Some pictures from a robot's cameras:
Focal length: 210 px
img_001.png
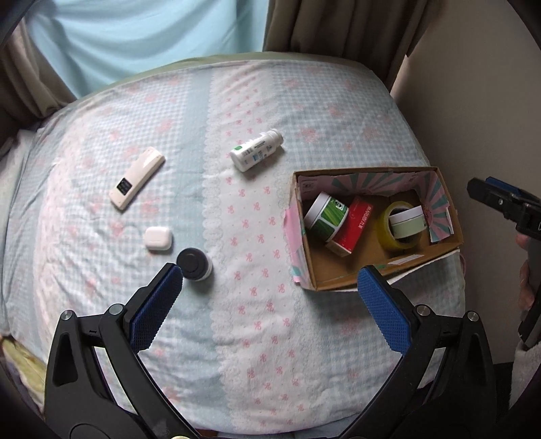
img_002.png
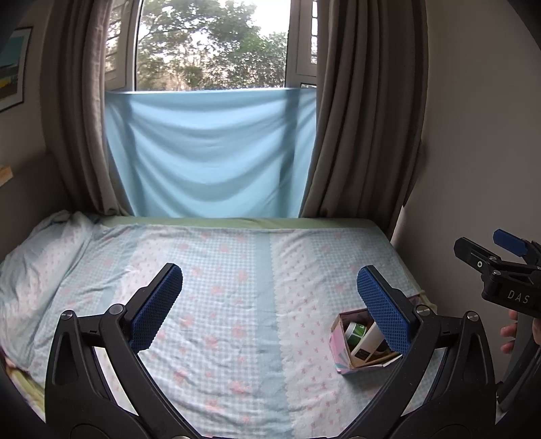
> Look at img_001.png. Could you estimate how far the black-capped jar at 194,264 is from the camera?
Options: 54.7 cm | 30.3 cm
30.3 cm
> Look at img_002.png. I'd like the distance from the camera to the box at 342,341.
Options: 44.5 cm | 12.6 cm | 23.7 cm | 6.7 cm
44.5 cm
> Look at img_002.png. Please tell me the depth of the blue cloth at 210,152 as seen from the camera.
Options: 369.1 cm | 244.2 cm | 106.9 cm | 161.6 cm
106.9 cm
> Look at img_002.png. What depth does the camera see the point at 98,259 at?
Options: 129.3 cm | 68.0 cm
68.0 cm
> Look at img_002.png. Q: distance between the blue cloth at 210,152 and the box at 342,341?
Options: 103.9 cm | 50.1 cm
103.9 cm
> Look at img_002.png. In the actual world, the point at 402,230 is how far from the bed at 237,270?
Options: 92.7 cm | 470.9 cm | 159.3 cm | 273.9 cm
92.7 cm
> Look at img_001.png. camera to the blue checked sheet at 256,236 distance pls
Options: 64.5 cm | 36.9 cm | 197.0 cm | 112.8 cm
36.9 cm
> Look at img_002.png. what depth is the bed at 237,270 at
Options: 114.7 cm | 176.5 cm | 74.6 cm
74.6 cm
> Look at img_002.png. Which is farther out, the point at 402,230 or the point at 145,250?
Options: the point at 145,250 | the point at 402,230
the point at 402,230
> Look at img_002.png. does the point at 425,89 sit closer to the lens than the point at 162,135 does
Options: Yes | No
Yes
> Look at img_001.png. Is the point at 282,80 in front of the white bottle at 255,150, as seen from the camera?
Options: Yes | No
No
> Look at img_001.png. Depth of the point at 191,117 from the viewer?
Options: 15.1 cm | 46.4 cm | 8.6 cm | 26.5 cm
46.4 cm
